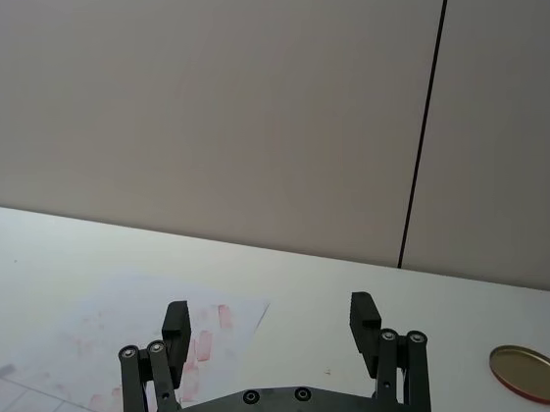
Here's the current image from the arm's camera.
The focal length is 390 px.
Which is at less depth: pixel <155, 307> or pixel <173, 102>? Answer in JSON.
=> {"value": "pixel <155, 307>"}
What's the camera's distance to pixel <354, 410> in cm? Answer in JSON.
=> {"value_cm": 10.1}
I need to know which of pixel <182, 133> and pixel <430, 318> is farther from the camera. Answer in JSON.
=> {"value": "pixel <182, 133>"}
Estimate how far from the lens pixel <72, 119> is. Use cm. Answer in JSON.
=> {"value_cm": 57.6}
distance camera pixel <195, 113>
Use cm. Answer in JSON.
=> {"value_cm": 52.0}
